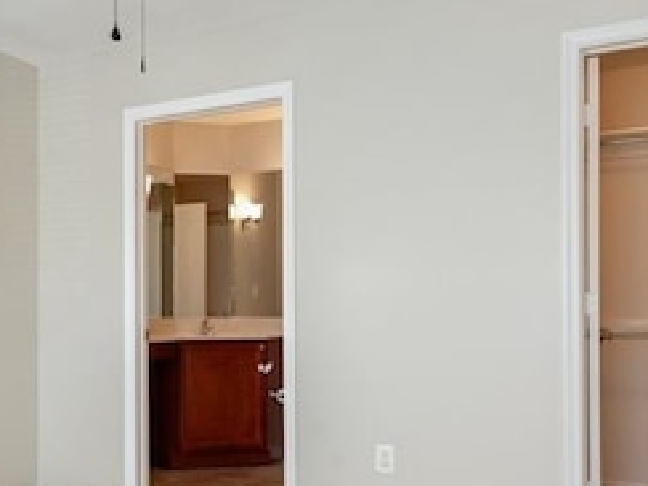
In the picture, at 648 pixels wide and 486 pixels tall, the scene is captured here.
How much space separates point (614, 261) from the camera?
203 inches

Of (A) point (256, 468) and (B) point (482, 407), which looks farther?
(A) point (256, 468)

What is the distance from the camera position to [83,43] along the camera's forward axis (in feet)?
13.3

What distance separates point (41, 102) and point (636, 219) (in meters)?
3.45

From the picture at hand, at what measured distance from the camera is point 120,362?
13.2ft

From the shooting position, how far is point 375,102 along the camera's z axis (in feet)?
12.1

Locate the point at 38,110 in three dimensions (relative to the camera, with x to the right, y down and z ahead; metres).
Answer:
(-1.58, -0.75, 4.27)

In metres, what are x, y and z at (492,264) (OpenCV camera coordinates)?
(0.64, 0.10, 3.48)

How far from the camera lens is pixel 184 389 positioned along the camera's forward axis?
508 centimetres

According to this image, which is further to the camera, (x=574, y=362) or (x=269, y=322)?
(x=269, y=322)

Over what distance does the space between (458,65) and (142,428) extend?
227 centimetres

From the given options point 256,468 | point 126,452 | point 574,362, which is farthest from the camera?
point 256,468

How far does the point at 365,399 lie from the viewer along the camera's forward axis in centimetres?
361

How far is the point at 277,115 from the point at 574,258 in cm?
349

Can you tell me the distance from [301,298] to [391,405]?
61cm

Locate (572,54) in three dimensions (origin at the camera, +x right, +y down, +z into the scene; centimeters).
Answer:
(90, -71, 344)

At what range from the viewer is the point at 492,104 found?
3.52 meters

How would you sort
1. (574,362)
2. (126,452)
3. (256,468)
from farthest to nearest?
(256,468) > (126,452) > (574,362)

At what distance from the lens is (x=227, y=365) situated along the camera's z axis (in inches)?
205

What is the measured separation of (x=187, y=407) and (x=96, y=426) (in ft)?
3.59

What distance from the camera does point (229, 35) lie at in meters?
3.95

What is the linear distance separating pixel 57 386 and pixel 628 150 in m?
3.51

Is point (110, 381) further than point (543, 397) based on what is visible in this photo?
Yes
